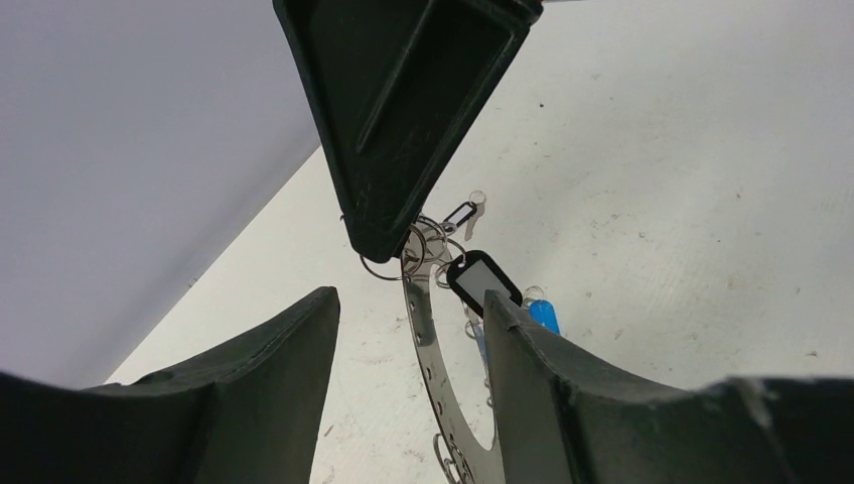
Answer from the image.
Operator: Suppose a depth sensor read the silver key seen at [478, 197] as exactly as far away as the black-tagged key seen at [475, 274], and the reading for the black-tagged key seen at [475, 274] was accurate. Was the reading for the silver key seen at [478, 197] too low or too high?
Robot: too low
Operator: If objects in the photo were listed from top to bottom, which of the silver key seen at [478, 197] or the black-tagged key seen at [475, 274] would come later?
Robot: the black-tagged key
Operator: If a lamp at the camera lit two equally pale objects, which would get more light, the black-tagged key seen at [475, 274] or the silver key seen at [478, 197]?
Robot: the black-tagged key
